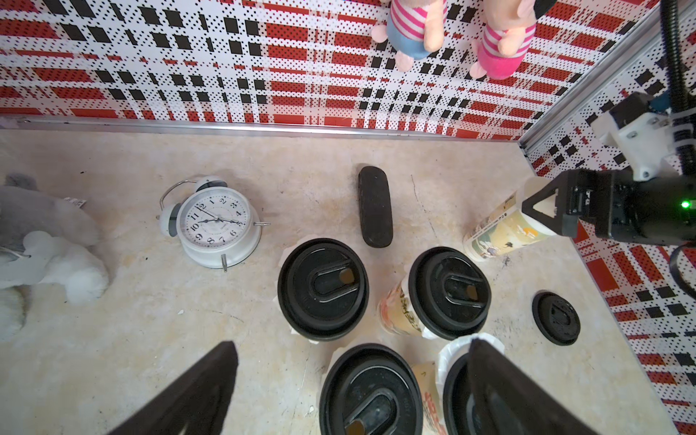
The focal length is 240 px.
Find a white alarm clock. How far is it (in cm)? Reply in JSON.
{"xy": [216, 225], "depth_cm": 36.9}
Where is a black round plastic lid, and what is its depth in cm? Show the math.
Pixel: (448, 284)
Endpoints: (419, 318), (478, 268)
Size in pixels = sqrt((478 - 419)^2 + (318 - 268)^2) = 77 px
Physical size: about 8.1 cm
Distance from the camera = focal length * physical size / size in pixels = 240 * 8.1 / 77 = 25.2 cm
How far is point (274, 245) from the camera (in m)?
0.418
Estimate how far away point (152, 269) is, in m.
0.363
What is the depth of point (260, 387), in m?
0.329
